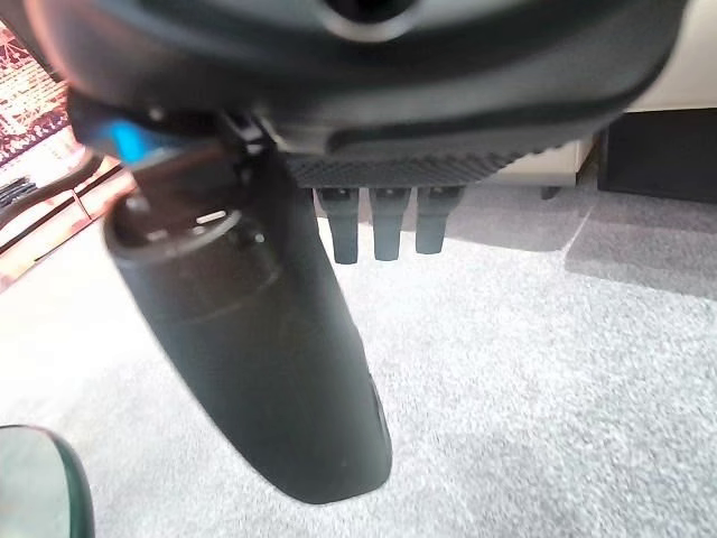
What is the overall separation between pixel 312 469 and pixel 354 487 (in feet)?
0.055

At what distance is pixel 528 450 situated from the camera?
16.03 inches

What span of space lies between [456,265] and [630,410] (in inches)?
14.09

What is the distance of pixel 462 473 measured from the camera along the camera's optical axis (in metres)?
0.419

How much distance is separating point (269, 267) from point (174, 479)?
718 mm

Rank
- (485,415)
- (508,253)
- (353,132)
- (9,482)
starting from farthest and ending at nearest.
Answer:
(508,253) → (485,415) → (9,482) → (353,132)

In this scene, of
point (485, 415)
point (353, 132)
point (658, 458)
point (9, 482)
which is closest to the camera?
point (353, 132)

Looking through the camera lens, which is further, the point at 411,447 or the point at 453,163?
the point at 411,447

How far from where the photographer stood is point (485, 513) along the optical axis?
38.2 centimetres

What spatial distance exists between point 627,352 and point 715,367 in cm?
8.3

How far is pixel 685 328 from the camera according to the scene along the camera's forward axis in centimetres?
42.7

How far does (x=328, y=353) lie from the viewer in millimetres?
76

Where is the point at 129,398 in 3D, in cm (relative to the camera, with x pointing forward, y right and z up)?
(81.2, -55.0, -28.5)

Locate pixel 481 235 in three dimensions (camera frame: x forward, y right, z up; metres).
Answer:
(0.705, 0.257, 0.092)

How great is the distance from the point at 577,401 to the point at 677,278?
0.790 ft

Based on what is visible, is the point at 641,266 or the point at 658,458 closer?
the point at 658,458

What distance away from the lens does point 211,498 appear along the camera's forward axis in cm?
54.4

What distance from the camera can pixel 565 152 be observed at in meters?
0.562

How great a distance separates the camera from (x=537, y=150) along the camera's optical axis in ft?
0.211

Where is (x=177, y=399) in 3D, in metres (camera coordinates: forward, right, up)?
(0.741, -0.396, -0.262)

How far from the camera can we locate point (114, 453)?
70.4 cm

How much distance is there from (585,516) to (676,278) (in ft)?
1.153

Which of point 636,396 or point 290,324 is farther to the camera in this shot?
point 636,396
